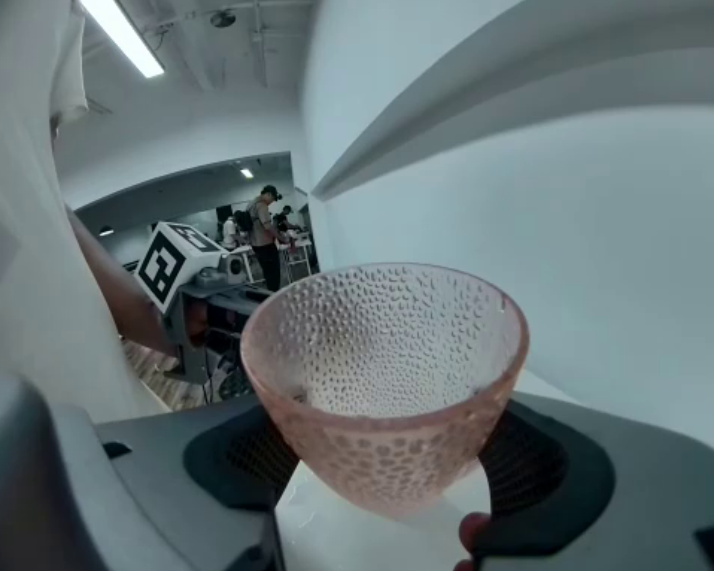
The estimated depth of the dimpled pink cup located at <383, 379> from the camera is 0.108 m.
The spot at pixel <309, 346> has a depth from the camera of 0.100 m.
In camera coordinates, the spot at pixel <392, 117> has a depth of 0.669 m.
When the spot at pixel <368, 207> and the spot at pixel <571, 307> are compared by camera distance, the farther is the spot at pixel <368, 207>.
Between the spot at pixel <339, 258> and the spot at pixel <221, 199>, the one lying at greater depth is the spot at pixel <221, 199>.
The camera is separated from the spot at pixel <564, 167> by 0.296 m.
